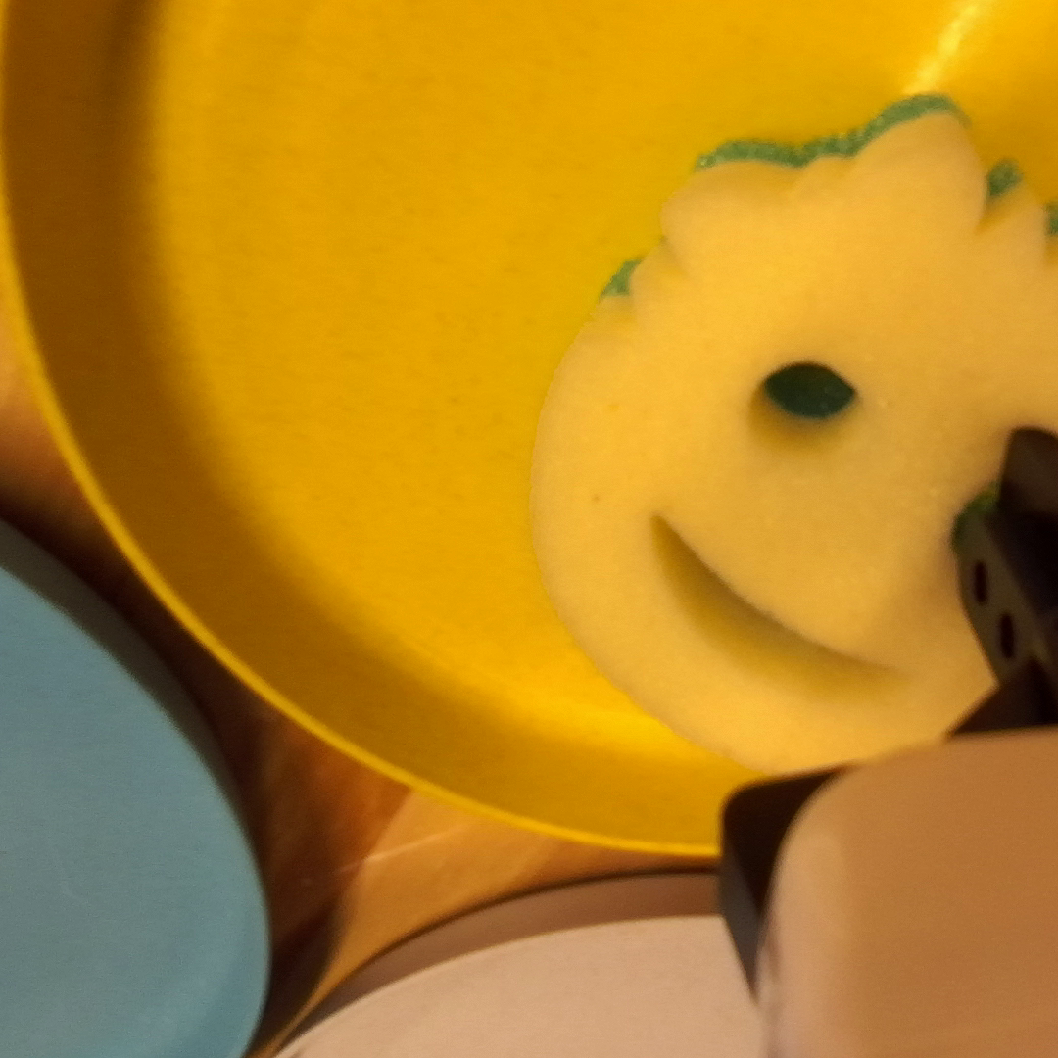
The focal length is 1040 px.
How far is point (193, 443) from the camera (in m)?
0.185
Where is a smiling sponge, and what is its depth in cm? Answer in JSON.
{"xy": [874, 313], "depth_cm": 13.8}
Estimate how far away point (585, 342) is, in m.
0.147
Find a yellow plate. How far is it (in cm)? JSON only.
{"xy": [332, 189], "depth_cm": 17.0}
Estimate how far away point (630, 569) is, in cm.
15.7
